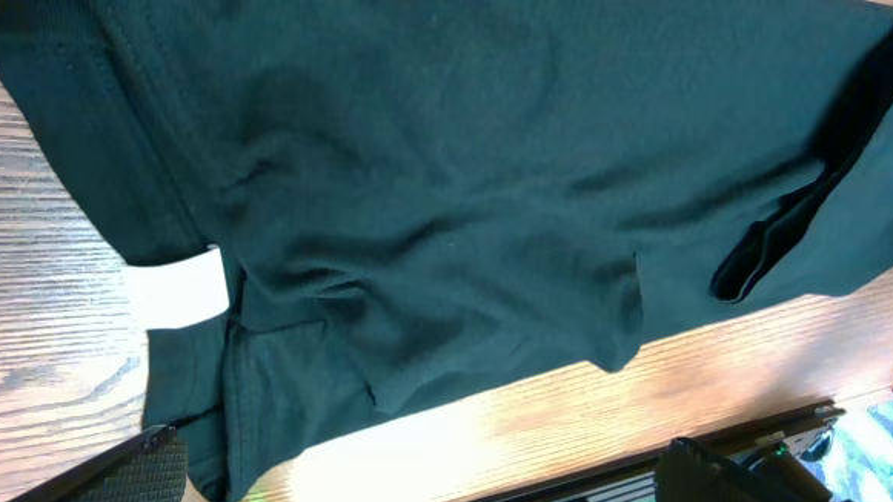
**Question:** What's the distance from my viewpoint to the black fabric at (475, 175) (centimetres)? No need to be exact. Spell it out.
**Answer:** twenty centimetres

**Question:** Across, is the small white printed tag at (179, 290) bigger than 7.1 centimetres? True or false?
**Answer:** false

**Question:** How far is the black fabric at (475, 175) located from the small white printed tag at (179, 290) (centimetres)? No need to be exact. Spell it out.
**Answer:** twelve centimetres

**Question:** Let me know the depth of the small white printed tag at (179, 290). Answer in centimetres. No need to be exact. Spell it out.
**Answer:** nineteen centimetres

